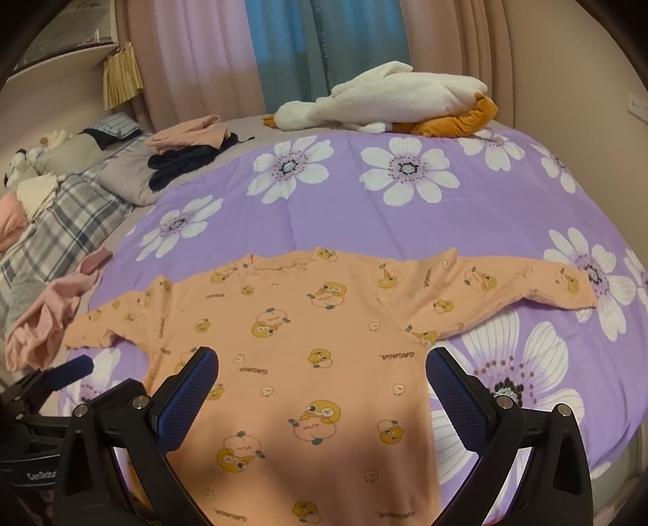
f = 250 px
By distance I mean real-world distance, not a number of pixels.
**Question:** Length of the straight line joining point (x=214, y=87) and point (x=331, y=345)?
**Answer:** 155.2cm

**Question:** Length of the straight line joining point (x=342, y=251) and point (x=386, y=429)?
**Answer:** 25.7cm

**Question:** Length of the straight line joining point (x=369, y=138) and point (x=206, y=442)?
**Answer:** 69.3cm

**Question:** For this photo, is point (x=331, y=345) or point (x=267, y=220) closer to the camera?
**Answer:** point (x=331, y=345)

